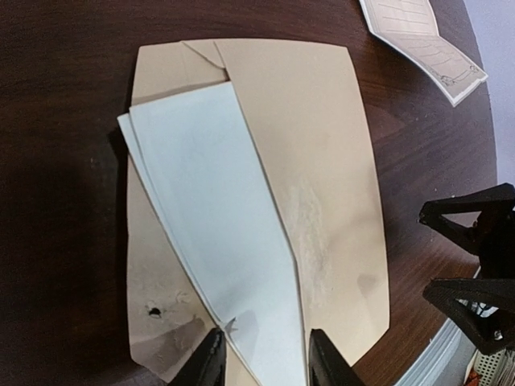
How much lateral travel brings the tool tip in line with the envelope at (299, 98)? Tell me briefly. 1.6 centimeters to the right, approximately.
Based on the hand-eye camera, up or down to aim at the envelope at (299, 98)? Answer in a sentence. The gripper should go up.
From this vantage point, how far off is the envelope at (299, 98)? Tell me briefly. 13.1 centimeters.
